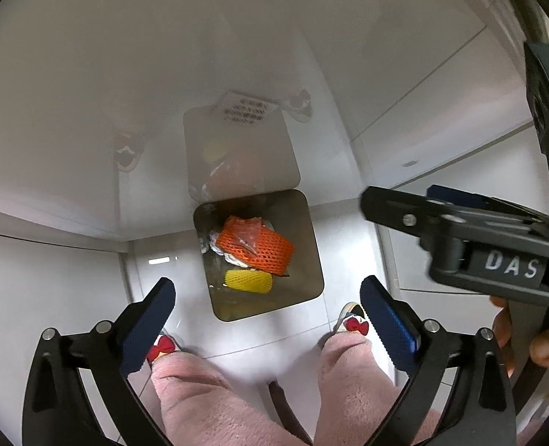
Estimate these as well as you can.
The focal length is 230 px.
pixel of the trash bin = (308, 272)
nearer of the spot at pixel (337, 304) and the spot at pixel (123, 262) = The spot at pixel (123, 262).
